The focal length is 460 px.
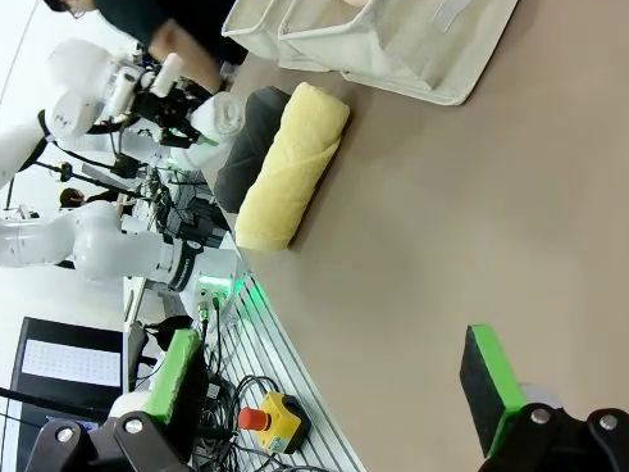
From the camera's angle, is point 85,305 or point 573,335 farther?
point 85,305

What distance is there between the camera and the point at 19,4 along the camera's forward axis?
3.500 metres

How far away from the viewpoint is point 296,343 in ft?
1.756

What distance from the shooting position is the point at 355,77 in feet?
1.906

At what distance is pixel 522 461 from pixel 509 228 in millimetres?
275

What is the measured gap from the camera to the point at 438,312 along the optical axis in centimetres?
36.5

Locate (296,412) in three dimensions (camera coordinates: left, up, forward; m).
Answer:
(0.032, -0.293, 0.735)

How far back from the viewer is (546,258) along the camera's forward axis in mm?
292

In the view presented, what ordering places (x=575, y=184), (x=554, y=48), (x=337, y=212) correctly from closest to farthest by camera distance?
(x=575, y=184)
(x=554, y=48)
(x=337, y=212)

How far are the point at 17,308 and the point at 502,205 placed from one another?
14.369ft

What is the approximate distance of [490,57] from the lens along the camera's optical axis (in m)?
0.381

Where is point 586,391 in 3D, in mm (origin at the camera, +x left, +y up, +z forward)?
(-164, -97, 238)

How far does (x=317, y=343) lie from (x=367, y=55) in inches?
11.86

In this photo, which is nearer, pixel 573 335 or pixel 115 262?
pixel 573 335

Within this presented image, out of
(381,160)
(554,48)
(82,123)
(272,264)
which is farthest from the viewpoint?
(82,123)

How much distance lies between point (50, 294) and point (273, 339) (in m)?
3.642

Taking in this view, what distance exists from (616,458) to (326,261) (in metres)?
0.460

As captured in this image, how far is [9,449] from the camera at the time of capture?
0.909 meters

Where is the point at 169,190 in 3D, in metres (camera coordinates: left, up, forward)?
(0.705, 0.216, 2.175)

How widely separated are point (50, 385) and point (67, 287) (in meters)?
3.046

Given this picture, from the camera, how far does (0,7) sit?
3.418 m

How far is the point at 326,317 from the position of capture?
498mm

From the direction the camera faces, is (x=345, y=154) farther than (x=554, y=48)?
Yes
